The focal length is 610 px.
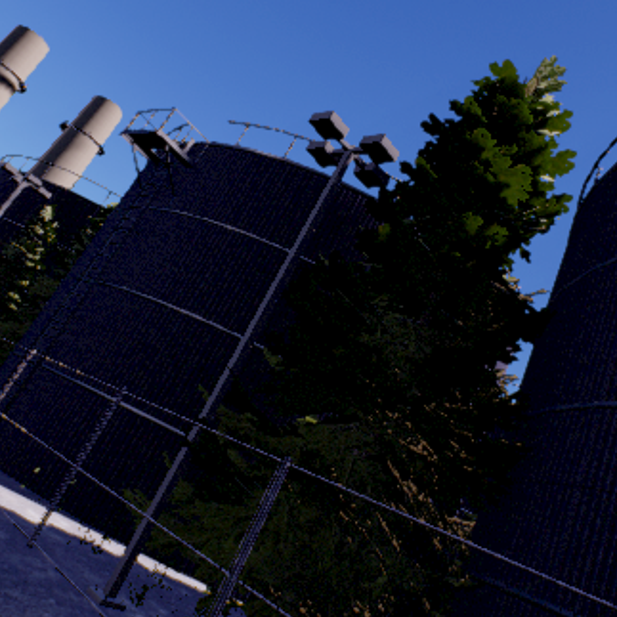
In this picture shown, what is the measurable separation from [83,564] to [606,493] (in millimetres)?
9786

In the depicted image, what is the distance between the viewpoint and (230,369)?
1232 cm

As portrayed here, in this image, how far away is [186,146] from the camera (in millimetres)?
23097

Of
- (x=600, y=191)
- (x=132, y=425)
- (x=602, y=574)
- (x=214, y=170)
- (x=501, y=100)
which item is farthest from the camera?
(x=214, y=170)

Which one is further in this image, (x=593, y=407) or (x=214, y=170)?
(x=214, y=170)

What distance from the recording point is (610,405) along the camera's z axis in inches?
384

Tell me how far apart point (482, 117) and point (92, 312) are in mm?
13613

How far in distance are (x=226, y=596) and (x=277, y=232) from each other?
1270cm

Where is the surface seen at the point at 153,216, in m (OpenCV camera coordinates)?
(-5.37, -3.37, 21.62)

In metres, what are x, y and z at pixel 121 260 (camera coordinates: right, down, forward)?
(-6.29, -1.79, 21.21)

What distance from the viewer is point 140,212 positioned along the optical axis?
21.3m

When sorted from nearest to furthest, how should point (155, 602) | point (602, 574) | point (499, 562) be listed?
point (602, 574) < point (499, 562) < point (155, 602)

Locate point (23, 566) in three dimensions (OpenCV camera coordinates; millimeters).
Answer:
(-4631, 4108, 11125)

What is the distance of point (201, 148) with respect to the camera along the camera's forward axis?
2241 centimetres

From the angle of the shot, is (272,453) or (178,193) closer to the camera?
(272,453)

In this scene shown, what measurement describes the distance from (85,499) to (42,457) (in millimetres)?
1941

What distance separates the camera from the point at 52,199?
36197mm

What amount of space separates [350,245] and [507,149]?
6210 millimetres

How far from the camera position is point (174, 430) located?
18.0 metres

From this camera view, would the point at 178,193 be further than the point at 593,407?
Yes

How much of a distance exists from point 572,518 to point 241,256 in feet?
42.0

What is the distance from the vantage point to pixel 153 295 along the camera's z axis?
1976cm

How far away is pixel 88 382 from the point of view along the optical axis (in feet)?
62.7
